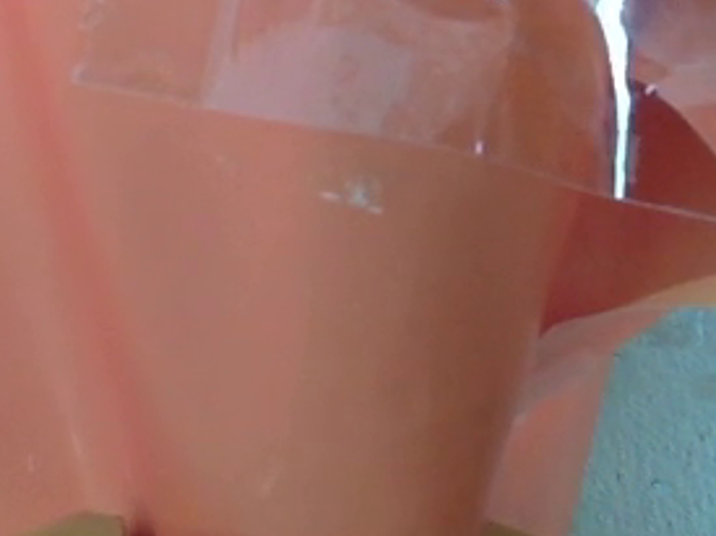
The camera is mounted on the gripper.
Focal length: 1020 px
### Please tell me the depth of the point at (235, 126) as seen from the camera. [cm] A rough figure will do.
8 cm

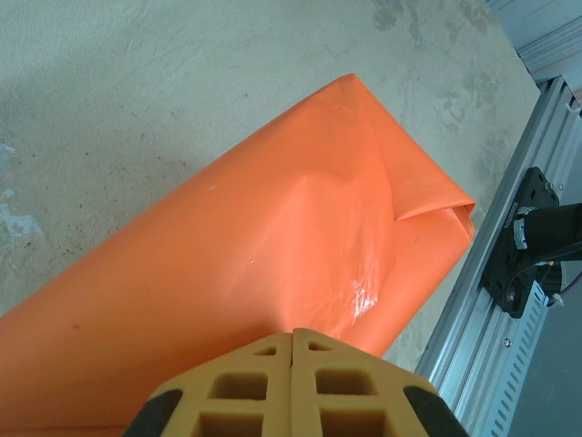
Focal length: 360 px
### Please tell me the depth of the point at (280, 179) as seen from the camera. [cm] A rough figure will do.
10 cm

